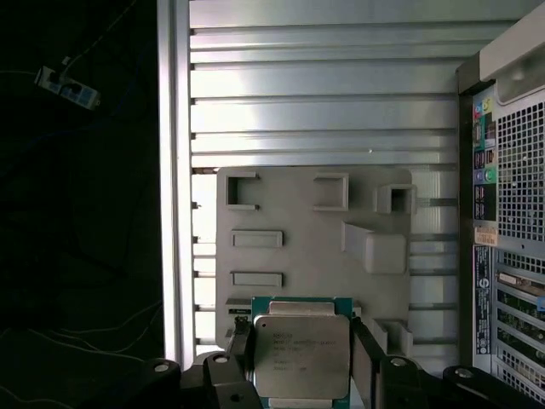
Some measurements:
- Quick one: depth of the surface at [535, 172] in millimetres? Format: JSON
- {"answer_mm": 273}
- Quick one: depth of the fixture plate seen at [299, 222] in millimetres? Format: JSON
- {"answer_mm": 379}
- Quick one: depth of the computer case seen at [511, 170] in millimetres? Format: JSON
- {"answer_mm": 301}
- Quick one: depth of the surface at [528, 155] in millimetres? Format: JSON
- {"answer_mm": 280}
- Quick one: depth of the surface at [118, 112] in millimetres? Format: JSON
- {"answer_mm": 1198}
